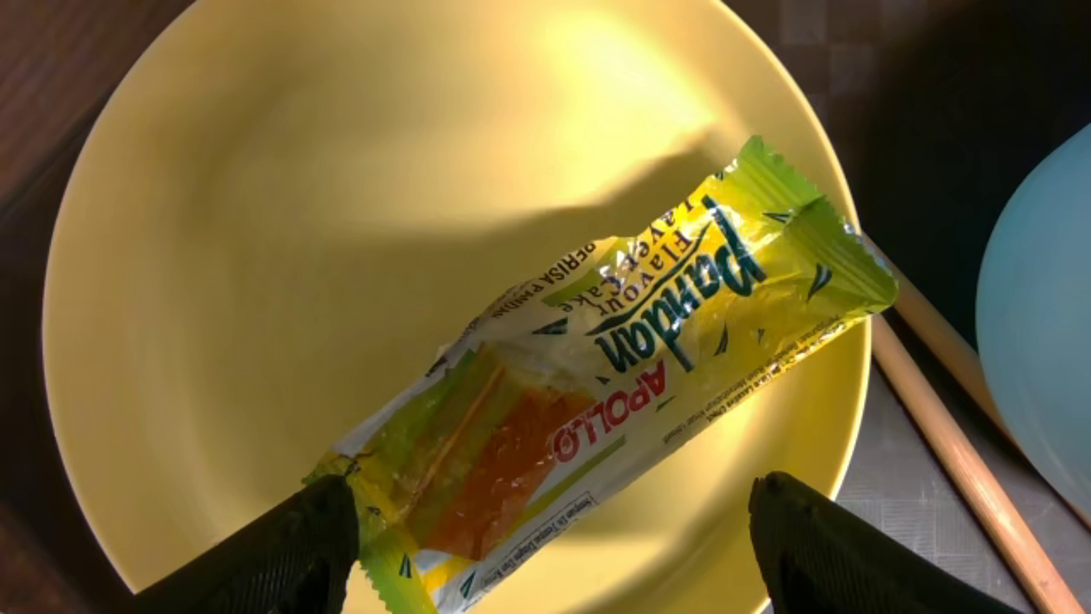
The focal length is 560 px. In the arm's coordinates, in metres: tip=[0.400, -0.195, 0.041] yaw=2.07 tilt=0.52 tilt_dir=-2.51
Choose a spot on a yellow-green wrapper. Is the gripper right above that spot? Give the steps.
Yellow-green wrapper: at (638, 338)
Spot straight below the gripper: (549, 488)
Gap right in the picture ≈ 0.017 m
Gap up in the picture ≈ 0.029 m
Picture right, in the arm's axes = (cos(yaw), sin(yaw)) = (cos(2.07), sin(2.07)) = (-0.479, 0.878)
Picture up, in the arm's axes = (-sin(yaw), cos(yaw)) = (-0.878, -0.479)
Move = gap right × picture right + gap up × picture up = 0.017 × (-0.479, 0.878) + 0.029 × (-0.878, -0.479) = (-0.034, 0.001) m
Target = tip + move = (0.400, -0.195) + (-0.034, 0.001) = (0.366, -0.194) m
Distance to move = √((-0.034)² + 0.001²) = 0.034 m
Lined up (within 0.02 m)? 0.034 ≥ 0.02, so no
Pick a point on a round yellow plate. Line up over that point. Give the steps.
Round yellow plate: at (358, 154)
Spot straight below the gripper: (549, 488)
Gap right in the picture ≈ -0.054 m
Gap up in the picture ≈ 0.077 m
Picture right, in the arm's axes = (cos(yaw), sin(yaw)) = (cos(2.07), sin(2.07)) = (-0.479, 0.878)
Picture up, in the arm's axes = (-sin(yaw), cos(yaw)) = (-0.878, -0.479)
Move = gap right × picture right + gap up × picture up = -0.054 × (-0.479, 0.878) + 0.077 × (-0.878, -0.479) = (-0.042, -0.084) m
Target = tip + move = (0.400, -0.195) + (-0.042, -0.084) = (0.358, -0.279) m
Distance to move = √((-0.042)² + (-0.084)²) = 0.094 m
Lined up before moving (within 0.02 m)? 0.094 ≥ 0.02, so no
